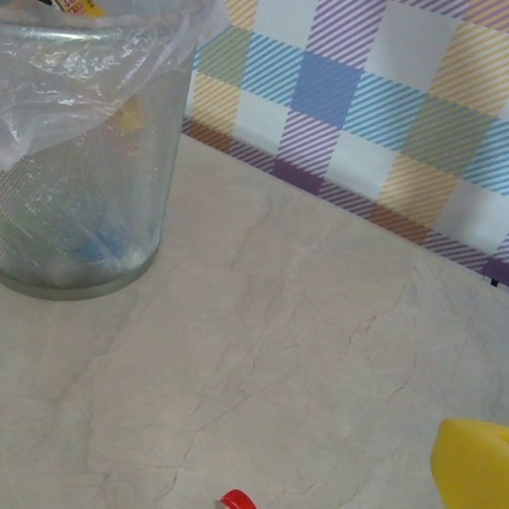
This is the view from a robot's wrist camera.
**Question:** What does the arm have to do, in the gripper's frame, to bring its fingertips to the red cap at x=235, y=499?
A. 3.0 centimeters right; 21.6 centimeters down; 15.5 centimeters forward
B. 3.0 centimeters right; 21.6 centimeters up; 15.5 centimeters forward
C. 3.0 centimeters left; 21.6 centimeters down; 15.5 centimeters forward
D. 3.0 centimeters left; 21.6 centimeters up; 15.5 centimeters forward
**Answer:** A

